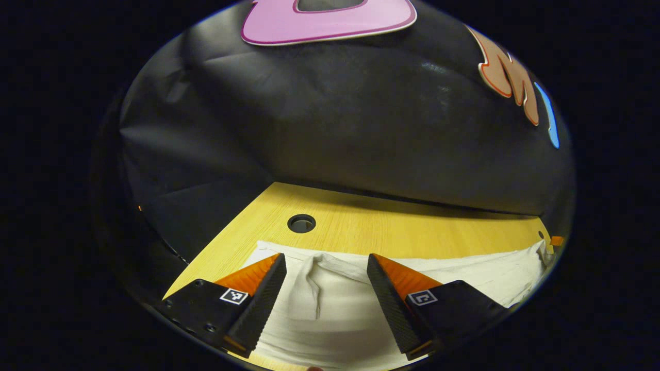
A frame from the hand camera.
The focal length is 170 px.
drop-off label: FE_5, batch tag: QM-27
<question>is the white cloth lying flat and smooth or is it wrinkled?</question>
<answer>It's wrinkled, with a raised fold between the gripper fingers.</answer>
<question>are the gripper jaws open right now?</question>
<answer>Yes, the two jaws are apart with a gap between them.</answer>
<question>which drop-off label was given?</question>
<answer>The drop-off label is FE_5.</answer>
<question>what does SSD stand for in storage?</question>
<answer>Solid-state drive</answer>
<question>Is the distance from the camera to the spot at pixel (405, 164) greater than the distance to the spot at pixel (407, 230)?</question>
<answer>no</answer>
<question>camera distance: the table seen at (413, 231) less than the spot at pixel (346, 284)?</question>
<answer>no</answer>
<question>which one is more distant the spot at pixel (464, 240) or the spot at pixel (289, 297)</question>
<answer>the spot at pixel (464, 240)</answer>
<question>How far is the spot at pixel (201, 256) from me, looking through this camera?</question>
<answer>roughly 0.194 metres</answer>
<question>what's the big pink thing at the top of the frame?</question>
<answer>It looks like part of a large pink cutout letter or shape on the black backdrop.</answer>
